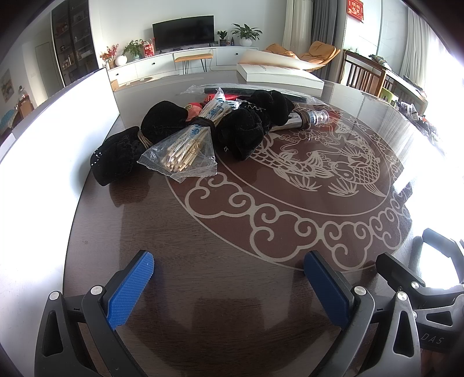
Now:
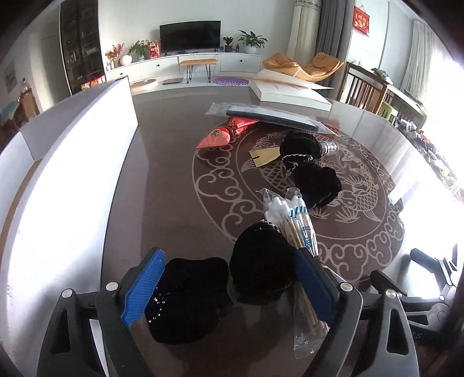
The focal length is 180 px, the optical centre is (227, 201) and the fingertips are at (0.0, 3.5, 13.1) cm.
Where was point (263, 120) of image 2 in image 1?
[244, 94]
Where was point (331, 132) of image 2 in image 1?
[320, 103]
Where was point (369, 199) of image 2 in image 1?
[369, 172]
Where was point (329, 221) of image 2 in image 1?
[320, 195]
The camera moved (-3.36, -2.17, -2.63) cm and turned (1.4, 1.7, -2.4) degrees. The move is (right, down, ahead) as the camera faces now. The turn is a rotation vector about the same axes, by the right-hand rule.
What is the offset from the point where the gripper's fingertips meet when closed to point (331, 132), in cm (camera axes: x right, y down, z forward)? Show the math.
In image 1: (320, 103)
Lens distortion: too large to triangulate
Estimated depth ≈ 25.4 cm
Right of the camera ≈ 17.7 cm
Down from the camera ≈ -11.8 cm
From the fingertips = (right, down, depth) - fingertips = (17.7, -11.8, 25.4) - (0.0, 3.5, 13.1) = (17.7, -15.3, 12.3) cm
Would the fingertips close on that exact spot? no
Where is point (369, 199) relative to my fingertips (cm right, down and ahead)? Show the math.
In image 1: (369, 172)
Lens distortion: too large to triangulate
Estimated depth ≈ 20.2 cm
Right of the camera ≈ 20.7 cm
Down from the camera ≈ -0.3 cm
From the fingertips = (right, down, depth) - fingertips = (20.7, -0.3, 20.2) - (0.0, 3.5, 13.1) = (20.7, -3.8, 7.1) cm
Would the fingertips close on that exact spot? no
